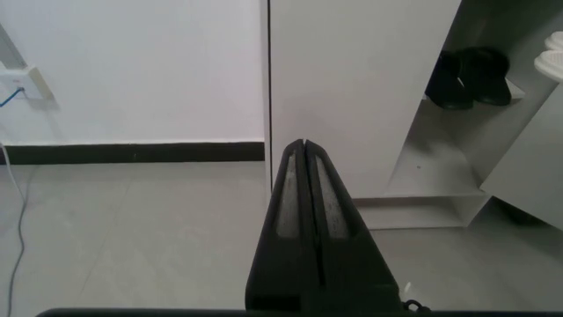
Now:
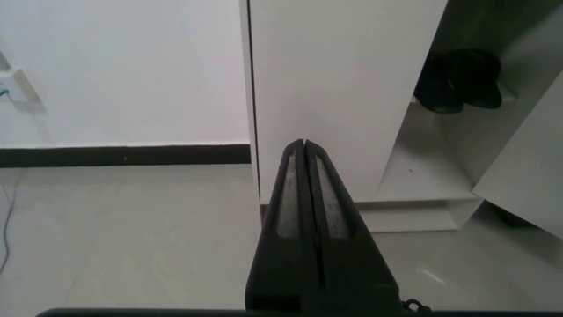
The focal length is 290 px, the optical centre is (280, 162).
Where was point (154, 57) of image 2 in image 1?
[166, 56]
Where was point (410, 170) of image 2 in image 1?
[418, 167]
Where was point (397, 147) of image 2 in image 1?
[406, 144]
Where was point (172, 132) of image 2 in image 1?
[182, 130]
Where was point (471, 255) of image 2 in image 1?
[478, 252]
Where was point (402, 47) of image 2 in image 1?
[415, 46]
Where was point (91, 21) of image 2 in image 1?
[105, 20]
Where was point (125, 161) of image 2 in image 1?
[135, 158]
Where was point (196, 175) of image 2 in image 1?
[205, 172]
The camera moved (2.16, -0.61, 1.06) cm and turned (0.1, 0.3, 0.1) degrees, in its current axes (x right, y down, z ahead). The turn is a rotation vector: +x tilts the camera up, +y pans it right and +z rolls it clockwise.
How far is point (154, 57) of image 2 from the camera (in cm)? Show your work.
In image 1: (166, 56)
Lens distortion: small
Without the rotation = (166, 56) rotated by (-0.1, -0.3, -0.1) degrees = (164, 57)
Shift in x = 164 − 154 = 10 px
Pixels from centre = 164 − 280 = -116 px
Depth = (focal length × move right − pixels from centre × move ahead) / shift = (290 × 2.16 − (-116) × 1.06) / 10 = (626.4 − (-122.96)) / 10 = 749.36 / 10 = 74.9 cm
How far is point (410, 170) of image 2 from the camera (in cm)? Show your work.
In image 1: (418, 167)
Lens distortion: small
Without the rotation = (418, 167) rotated by (-0.1, -0.3, -0.1) degrees = (416, 167)
Shift in x = 416 − 410 = 6 px, too small to triangulate
Estimated depth ≈ 76.5 cm
